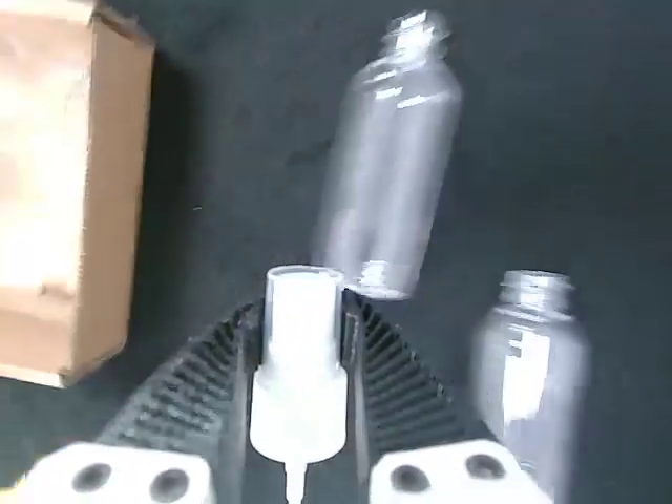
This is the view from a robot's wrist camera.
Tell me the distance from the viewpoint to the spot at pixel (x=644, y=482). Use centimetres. 23.3 centimetres
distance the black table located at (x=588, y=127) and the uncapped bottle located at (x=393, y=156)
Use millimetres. 86 millimetres
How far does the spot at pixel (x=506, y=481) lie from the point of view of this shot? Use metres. 0.075 metres
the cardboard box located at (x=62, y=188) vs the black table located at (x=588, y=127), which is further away the cardboard box
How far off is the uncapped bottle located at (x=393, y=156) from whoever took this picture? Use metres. 0.216 metres
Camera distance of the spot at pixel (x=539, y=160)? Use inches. 8.5 inches
